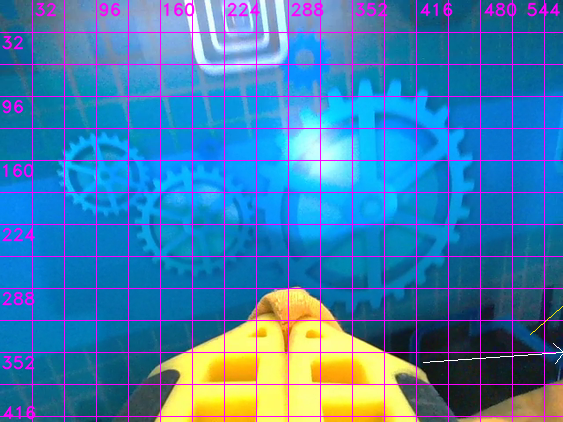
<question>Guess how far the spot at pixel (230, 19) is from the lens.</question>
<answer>roughly 31.7 cm</answer>
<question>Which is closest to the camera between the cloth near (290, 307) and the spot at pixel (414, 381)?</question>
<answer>the spot at pixel (414, 381)</answer>
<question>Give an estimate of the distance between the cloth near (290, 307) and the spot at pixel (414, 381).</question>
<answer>roughly 3.7 cm</answer>
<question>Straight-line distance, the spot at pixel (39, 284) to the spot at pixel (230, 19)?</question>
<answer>roughly 32.6 cm</answer>
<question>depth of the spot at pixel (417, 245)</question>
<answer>roughly 44.8 cm</answer>
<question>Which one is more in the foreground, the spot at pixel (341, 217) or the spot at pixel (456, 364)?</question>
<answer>the spot at pixel (341, 217)</answer>
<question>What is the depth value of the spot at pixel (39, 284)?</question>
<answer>roughly 34.8 cm</answer>
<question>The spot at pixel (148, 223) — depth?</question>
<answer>roughly 35.7 cm</answer>
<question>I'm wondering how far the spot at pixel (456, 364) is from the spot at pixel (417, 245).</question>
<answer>roughly 23.5 cm</answer>
